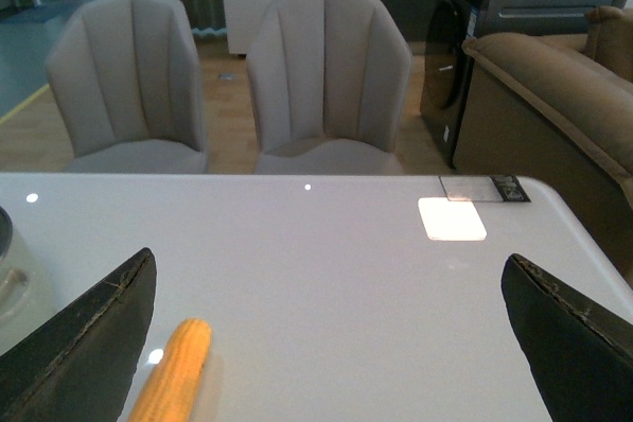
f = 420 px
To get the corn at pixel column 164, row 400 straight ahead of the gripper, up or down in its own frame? down
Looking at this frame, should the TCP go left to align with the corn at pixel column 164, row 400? yes
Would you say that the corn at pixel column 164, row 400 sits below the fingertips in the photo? yes
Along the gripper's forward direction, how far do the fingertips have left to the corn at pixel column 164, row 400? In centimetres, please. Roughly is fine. around 14 centimetres
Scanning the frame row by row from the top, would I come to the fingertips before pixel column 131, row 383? yes
